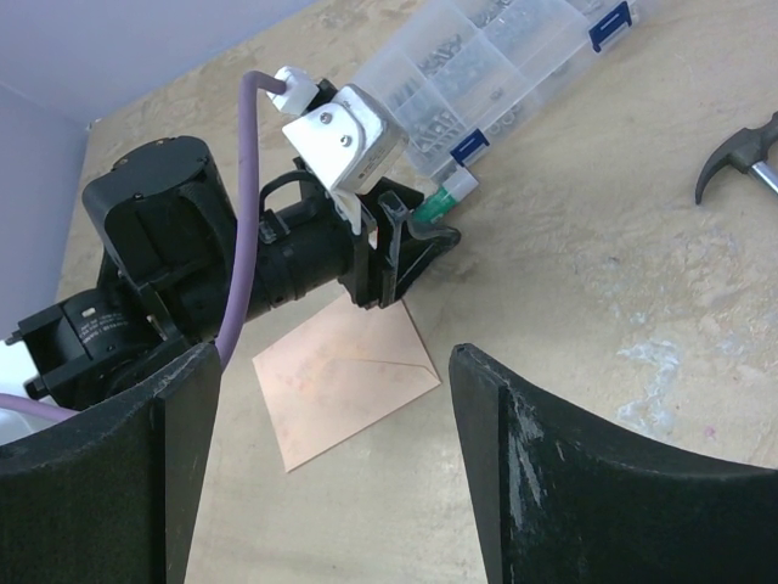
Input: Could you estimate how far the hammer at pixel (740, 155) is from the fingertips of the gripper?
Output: The fingertips are 30.1 cm from the hammer at pixel (740, 155).
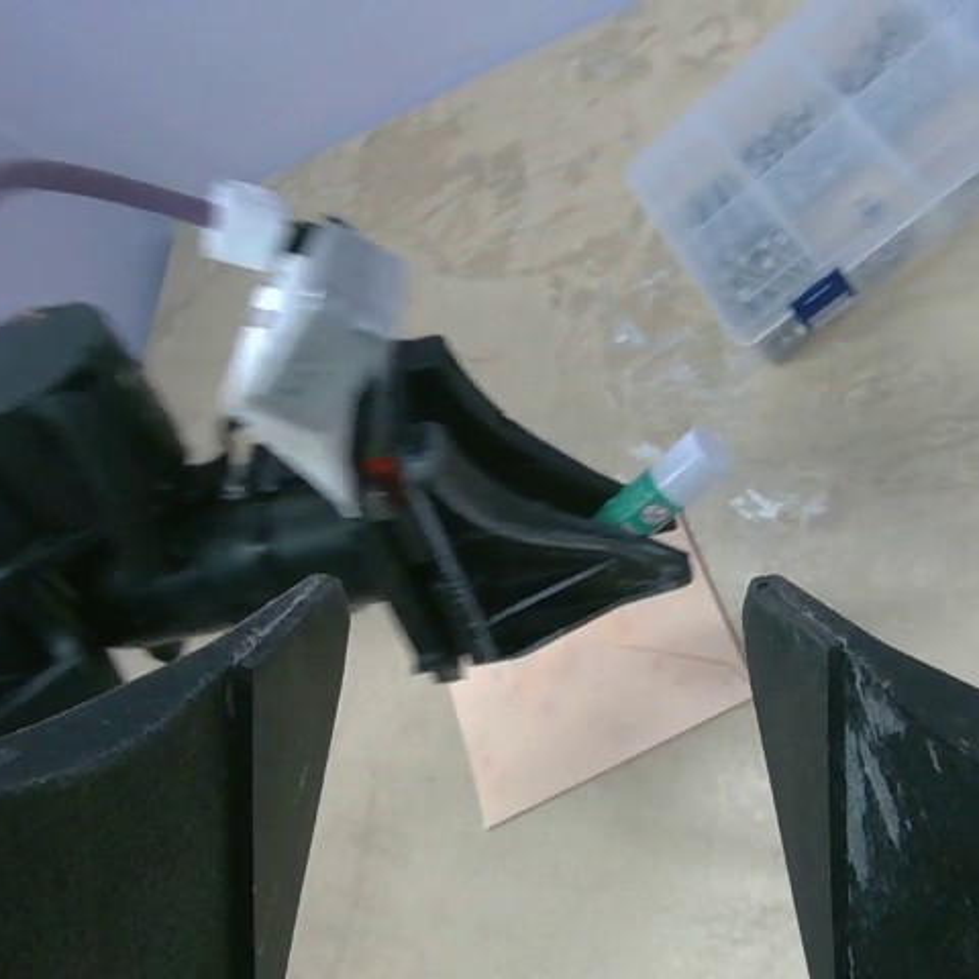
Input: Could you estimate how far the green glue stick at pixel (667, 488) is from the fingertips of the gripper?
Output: The fingertips are 16.9 cm from the green glue stick at pixel (667, 488).
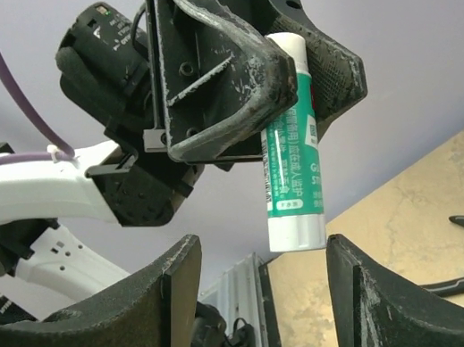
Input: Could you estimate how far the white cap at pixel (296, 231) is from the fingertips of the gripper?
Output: The fingertips are 3.1 cm from the white cap at pixel (296, 231).
